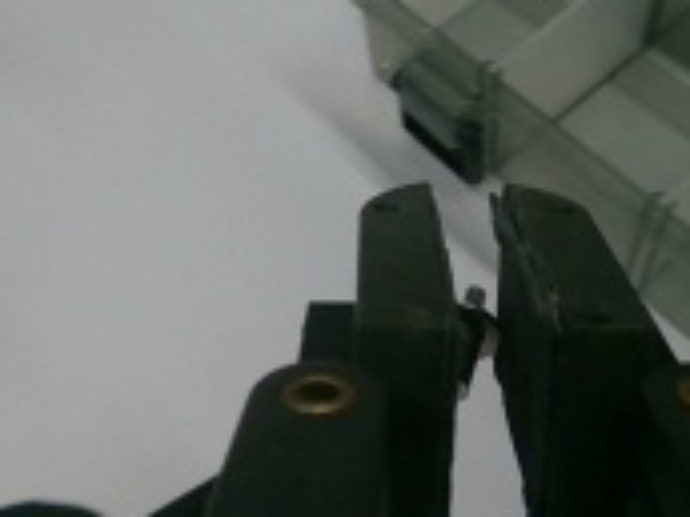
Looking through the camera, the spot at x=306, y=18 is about 26.0 cm away.
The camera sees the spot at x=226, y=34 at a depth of 26.1 cm.
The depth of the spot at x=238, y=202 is 23.1 cm.
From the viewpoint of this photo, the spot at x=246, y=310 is 21.5 cm away.
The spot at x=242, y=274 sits 22.0 cm from the camera.
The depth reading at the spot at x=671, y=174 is 21.9 cm.
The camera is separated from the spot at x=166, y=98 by 25.1 cm.
